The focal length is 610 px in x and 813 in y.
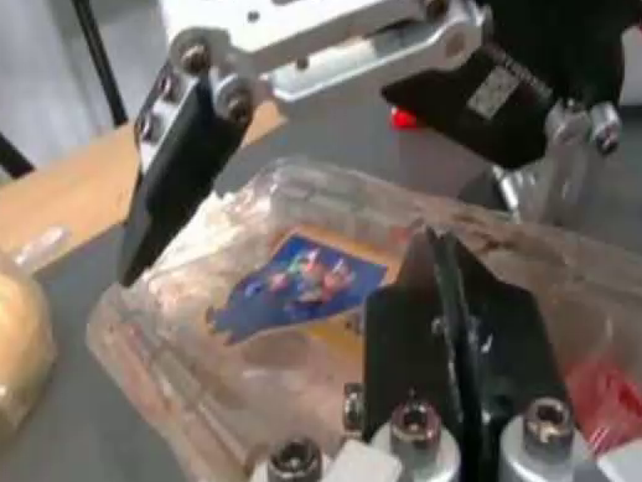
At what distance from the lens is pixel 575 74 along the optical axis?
0.486 feet

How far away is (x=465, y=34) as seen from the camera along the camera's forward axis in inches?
4.58

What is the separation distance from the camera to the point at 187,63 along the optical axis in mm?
113

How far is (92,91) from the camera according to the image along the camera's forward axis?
9.189 ft

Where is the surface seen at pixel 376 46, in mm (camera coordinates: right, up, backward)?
(11, 28, -115)

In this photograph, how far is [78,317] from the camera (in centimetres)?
31.9

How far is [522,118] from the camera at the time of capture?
15.5cm

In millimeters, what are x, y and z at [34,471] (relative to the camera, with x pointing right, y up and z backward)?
(-106, -64, -231)

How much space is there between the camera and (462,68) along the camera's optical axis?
0.463 ft

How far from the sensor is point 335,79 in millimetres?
114

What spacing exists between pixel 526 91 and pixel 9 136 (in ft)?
9.419

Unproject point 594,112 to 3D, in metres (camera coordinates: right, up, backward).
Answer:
(0.074, 0.026, -0.156)

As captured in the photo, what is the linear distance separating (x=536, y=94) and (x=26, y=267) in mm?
351

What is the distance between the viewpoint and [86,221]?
0.445 metres
